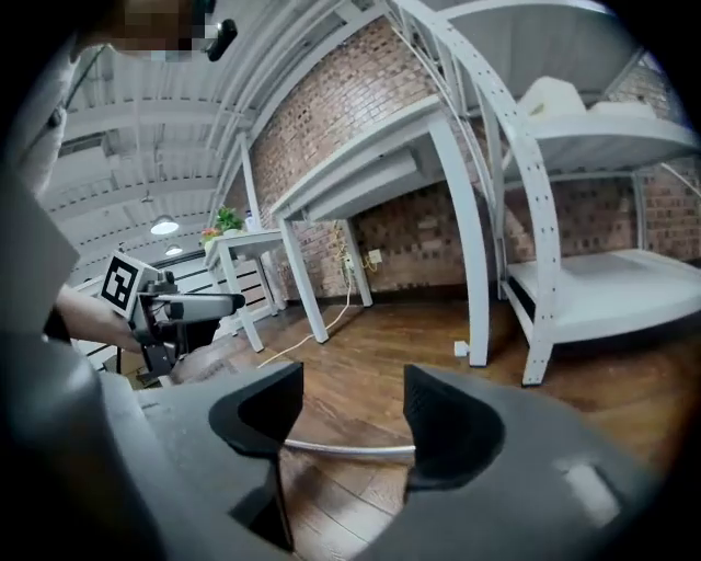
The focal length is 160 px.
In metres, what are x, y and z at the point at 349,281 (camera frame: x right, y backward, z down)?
(-0.008, -1.334, 0.004)

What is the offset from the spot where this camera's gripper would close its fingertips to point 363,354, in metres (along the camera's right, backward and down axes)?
(0.059, -0.565, 0.262)

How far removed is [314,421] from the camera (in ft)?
1.267

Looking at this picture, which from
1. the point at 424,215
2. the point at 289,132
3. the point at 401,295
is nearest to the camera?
the point at 424,215

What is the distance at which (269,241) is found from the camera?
1108 millimetres

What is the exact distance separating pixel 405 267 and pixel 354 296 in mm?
511

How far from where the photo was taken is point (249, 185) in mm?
1688

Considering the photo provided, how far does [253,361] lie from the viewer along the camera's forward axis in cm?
82.6

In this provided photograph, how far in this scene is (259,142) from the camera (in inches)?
63.81

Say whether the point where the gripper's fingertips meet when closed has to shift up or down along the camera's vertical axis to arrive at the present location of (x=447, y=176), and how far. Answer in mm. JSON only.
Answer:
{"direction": "up", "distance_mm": 302}

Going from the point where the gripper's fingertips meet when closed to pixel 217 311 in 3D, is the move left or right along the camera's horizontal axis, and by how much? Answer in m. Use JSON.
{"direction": "left", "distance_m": 0.160}

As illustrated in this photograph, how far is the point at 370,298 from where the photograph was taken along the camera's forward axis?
1.245 m

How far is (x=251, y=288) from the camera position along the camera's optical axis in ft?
6.192

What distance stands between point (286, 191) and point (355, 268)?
3.755 ft

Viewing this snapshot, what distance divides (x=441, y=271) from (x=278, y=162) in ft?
6.186

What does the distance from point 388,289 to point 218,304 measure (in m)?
1.080

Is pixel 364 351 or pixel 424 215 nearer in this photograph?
pixel 364 351

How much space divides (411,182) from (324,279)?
1151mm

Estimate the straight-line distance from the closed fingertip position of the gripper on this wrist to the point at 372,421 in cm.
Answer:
40.2

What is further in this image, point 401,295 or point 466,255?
point 401,295

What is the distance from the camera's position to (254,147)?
1696 millimetres

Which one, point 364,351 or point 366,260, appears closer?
point 364,351

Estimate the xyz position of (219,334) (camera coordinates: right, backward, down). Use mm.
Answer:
(-1409, -1465, 581)

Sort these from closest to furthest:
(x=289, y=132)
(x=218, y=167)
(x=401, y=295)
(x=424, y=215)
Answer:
1. (x=424, y=215)
2. (x=401, y=295)
3. (x=289, y=132)
4. (x=218, y=167)

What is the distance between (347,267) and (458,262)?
31.14 inches

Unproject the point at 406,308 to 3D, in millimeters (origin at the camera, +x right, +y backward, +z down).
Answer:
(355, -1017, 177)

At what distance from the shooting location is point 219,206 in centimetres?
306.2
